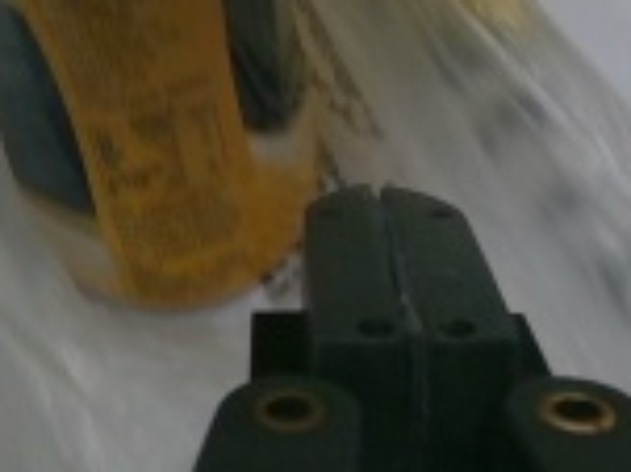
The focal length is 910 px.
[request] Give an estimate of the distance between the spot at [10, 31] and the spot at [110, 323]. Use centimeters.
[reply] 8.2cm
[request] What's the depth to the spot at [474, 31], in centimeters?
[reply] 21.9cm
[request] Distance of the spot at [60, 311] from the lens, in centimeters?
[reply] 18.4cm
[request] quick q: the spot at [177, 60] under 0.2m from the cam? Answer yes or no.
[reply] Yes
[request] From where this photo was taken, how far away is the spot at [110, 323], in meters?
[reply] 0.183m
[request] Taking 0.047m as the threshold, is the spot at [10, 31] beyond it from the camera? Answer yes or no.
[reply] Yes
